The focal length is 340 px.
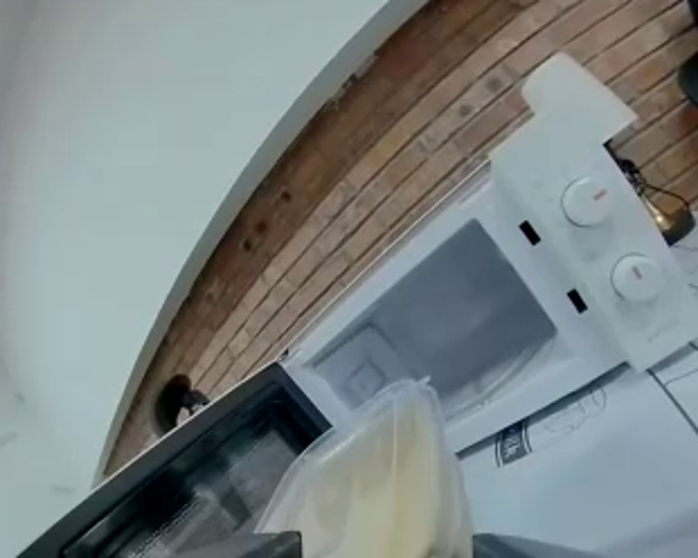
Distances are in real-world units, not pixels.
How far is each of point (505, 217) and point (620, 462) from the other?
24.2 centimetres

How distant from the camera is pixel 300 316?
986 millimetres

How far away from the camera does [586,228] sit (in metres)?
0.253

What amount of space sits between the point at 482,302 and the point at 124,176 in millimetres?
1103

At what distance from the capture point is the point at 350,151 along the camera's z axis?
2.785ft

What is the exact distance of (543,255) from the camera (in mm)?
300

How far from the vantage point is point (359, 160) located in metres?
0.844

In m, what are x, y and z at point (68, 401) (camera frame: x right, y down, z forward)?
(-1.668, 0.606, 1.621)

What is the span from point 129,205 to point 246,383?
36.83 inches

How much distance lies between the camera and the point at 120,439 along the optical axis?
1.711m

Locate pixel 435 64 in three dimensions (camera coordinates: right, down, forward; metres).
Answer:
(0.181, -0.493, 0.734)

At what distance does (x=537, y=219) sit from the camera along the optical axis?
0.279 m

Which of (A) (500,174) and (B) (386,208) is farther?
(B) (386,208)

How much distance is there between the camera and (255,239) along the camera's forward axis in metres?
1.009

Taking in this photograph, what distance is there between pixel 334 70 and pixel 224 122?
0.288 metres

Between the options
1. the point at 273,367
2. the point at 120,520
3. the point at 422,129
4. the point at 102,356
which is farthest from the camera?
the point at 102,356

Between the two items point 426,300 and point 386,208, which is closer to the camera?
point 426,300

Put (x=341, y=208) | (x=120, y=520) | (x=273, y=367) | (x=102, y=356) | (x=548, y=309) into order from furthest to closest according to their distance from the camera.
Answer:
1. (x=102, y=356)
2. (x=341, y=208)
3. (x=273, y=367)
4. (x=548, y=309)
5. (x=120, y=520)

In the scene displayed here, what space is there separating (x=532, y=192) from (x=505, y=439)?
27.0 centimetres

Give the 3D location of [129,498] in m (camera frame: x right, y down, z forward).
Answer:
(-0.201, 0.178, 0.231)

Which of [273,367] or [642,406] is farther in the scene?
[273,367]

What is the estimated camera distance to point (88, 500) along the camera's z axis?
210mm

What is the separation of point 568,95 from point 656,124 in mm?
259
